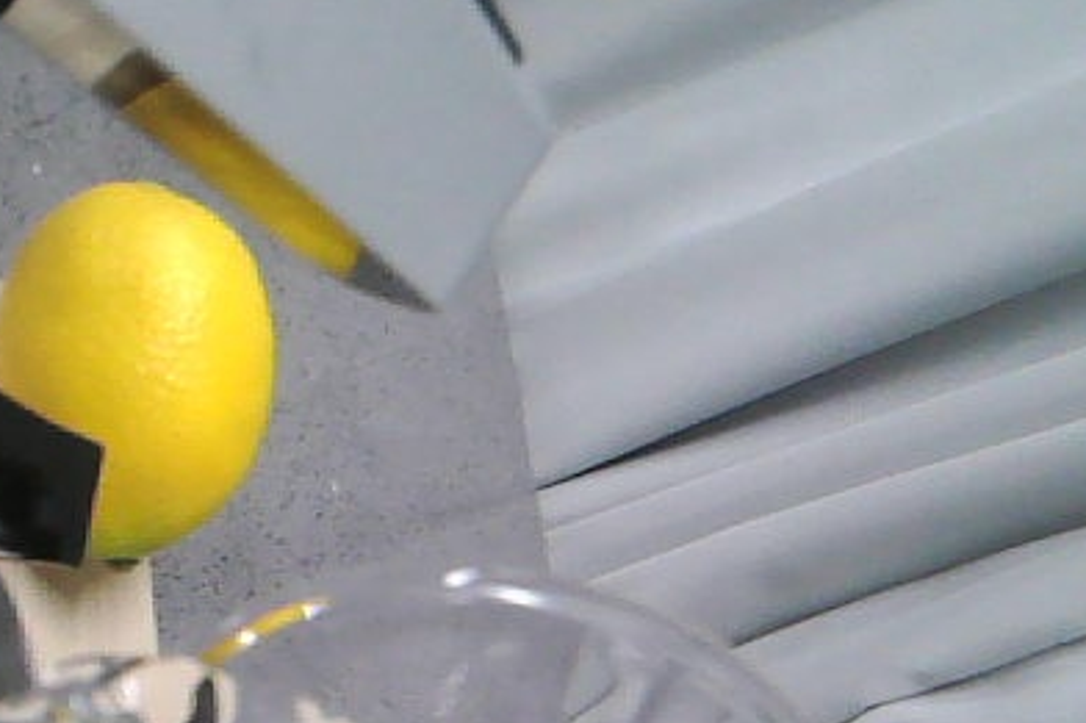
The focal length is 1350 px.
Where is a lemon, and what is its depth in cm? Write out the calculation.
Location: (134, 322)
Endpoints: (60, 205), (225, 500)
Size in the image = sqrt((225 - 60)^2 + (500 - 205)^2) = 338 px
Physical size ≈ 7.4 cm
Distance = focal length * physical size / size in the image = 1350 * 7.4 / 338 = 29.6 cm
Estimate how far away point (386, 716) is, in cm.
12.5
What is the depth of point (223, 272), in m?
0.304
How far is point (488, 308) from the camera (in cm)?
69.3
